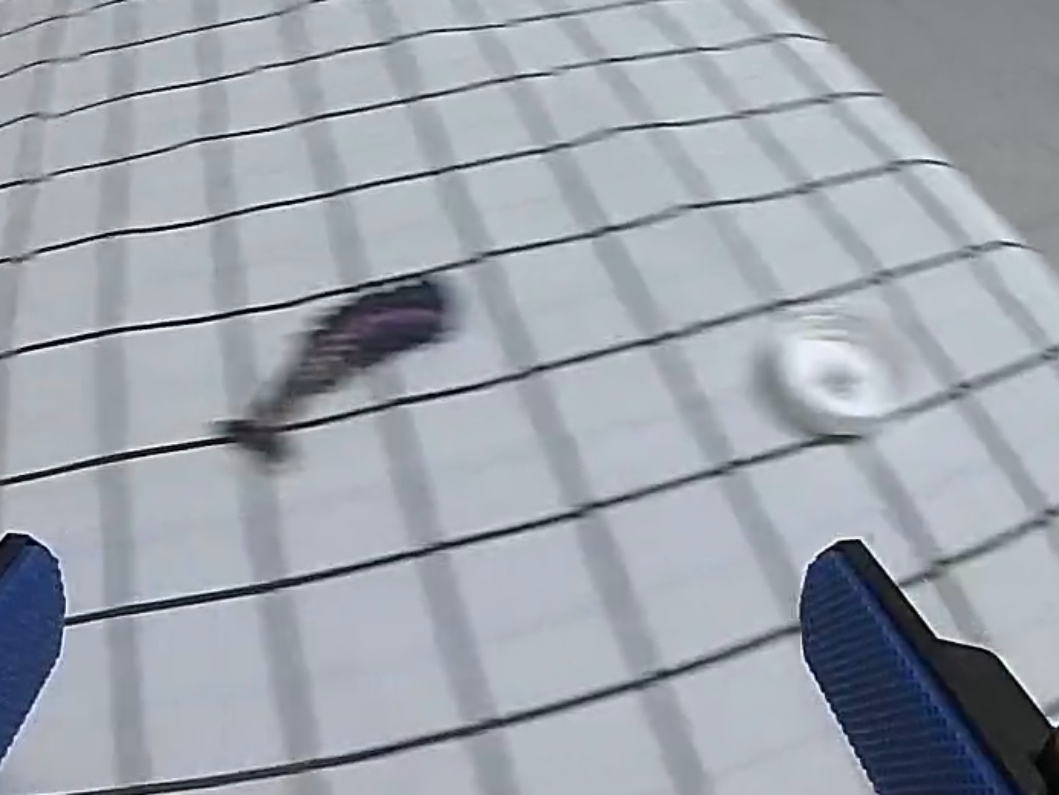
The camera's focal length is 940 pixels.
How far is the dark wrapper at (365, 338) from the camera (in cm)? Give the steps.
True span ≈ 7.7 cm
Edge pixels: (227, 443), (443, 280)
Span in pixels = sqrt((443 - 227)^2 + (443 - 280)^2) = 271 px
Distance = focal length * true span / span in pixels = 940 * 7.7 / 271 = 26.7 cm
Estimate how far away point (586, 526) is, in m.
0.220
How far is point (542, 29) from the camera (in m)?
0.387
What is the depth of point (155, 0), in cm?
43.7
